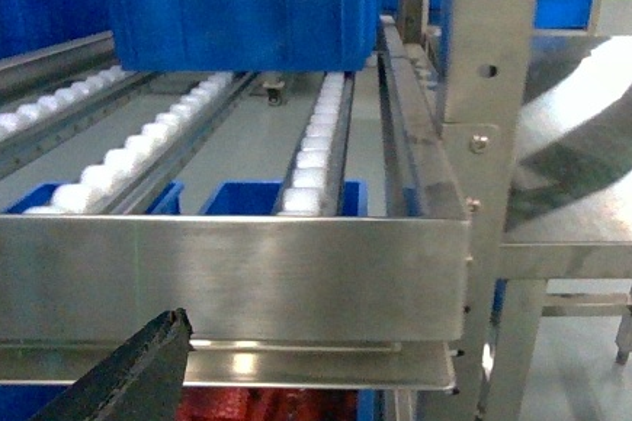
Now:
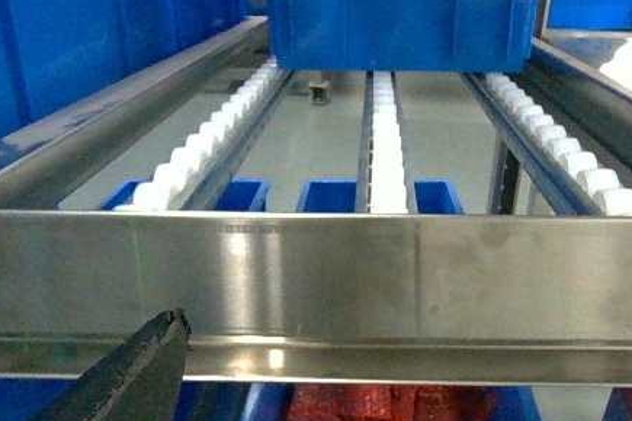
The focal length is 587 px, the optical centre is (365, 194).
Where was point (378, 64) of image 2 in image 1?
[219, 65]
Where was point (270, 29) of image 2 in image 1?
[112, 31]
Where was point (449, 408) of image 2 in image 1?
[309, 410]
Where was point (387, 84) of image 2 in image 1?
[213, 85]
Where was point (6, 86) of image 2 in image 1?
out of view
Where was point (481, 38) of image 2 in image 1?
[316, 37]
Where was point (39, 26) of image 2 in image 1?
out of view
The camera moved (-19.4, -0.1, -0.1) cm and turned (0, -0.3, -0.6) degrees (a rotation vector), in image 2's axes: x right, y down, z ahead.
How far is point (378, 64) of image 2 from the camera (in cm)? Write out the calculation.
Same point in image 1: (219, 65)
Lens distortion: small
Corrected for the turn = (219, 65) rotated by (0, 0.3, 0.6) degrees = (224, 64)
Disparity in x = 224 - 378 = -154 px
Pixels from centre = 224 - 365 = -141 px
Depth = (focal length * move right - pixels from centre * move ahead) / disparity = (587 * (-19.4) - (-141) * (-0.1)) / (-154) = (-11387.8 - 14.1) / (-154) = -11401.9 / (-154) = 74.0 cm
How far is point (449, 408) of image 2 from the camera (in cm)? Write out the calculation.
Same point in image 1: (309, 410)
Lens distortion: small
Corrected for the turn = (309, 410) rotated by (0, 0.3, 0.6) degrees = (310, 409)
Disparity in x = 310 - 449 = -139 px
Pixels from centre = 310 - 365 = -55 px
Depth = (focal length * move right - pixels from centre * move ahead) / disparity = (587 * (-19.4) - (-55) * (-0.1)) / (-139) = (-11387.8 - 5.5) / (-139) = -11393.3 / (-139) = 82.0 cm
